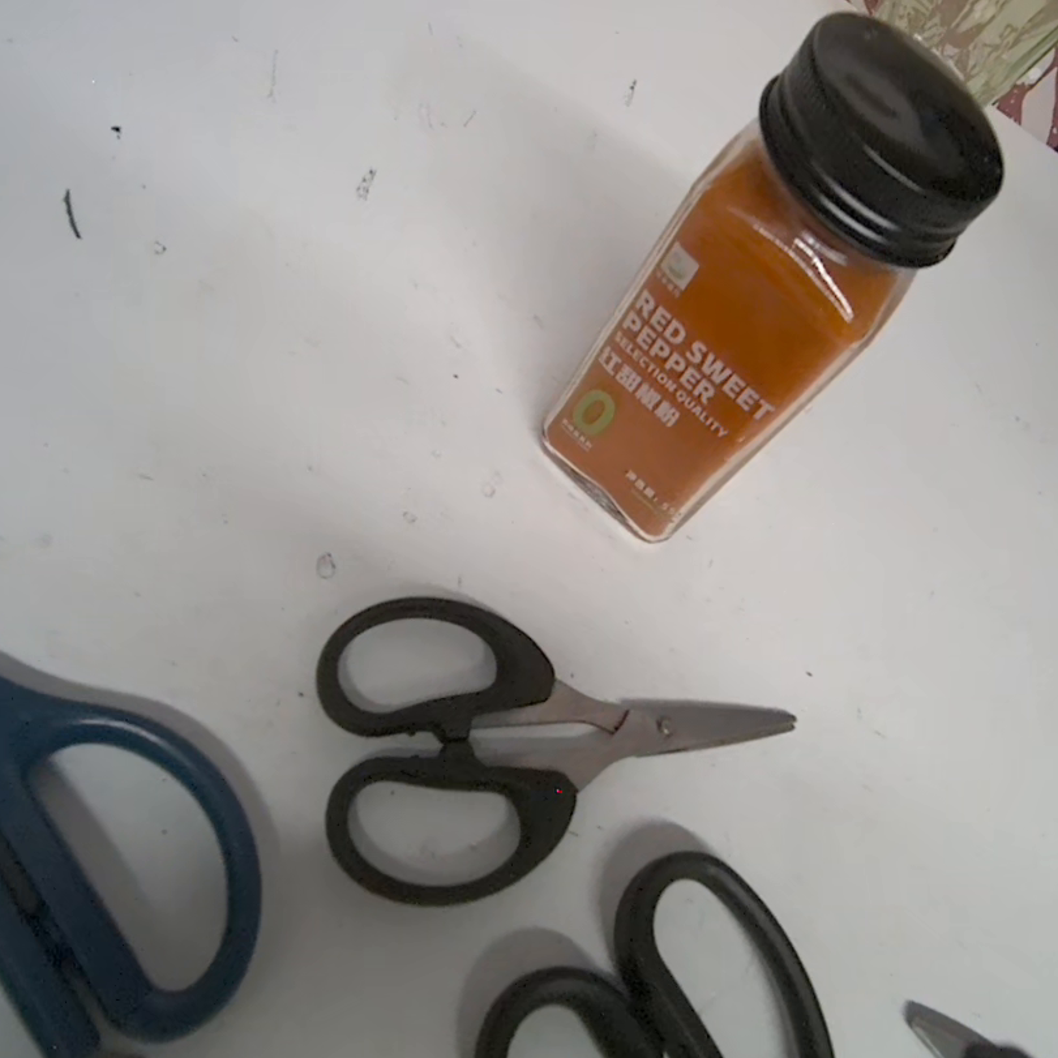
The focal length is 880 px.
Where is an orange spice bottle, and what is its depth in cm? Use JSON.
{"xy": [847, 187], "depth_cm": 14.8}
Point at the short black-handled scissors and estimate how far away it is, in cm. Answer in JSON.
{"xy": [542, 774], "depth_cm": 18.6}
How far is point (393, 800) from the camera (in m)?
0.177
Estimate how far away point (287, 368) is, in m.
0.207
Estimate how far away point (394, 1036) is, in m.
0.160
